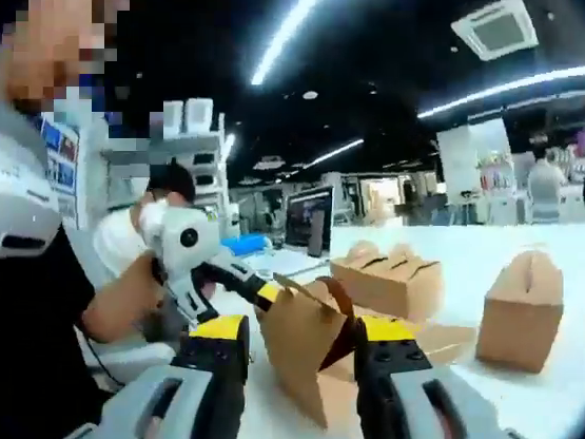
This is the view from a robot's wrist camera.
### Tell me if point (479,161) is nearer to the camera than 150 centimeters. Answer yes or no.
no

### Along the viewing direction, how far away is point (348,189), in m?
Roughly 5.275 meters from the viewpoint.

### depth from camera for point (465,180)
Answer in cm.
Close to 365.3 centimeters.

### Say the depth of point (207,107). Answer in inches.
About 81.5 inches from the camera.

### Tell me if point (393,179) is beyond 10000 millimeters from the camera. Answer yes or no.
no

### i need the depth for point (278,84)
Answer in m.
Maybe 2.681 meters.

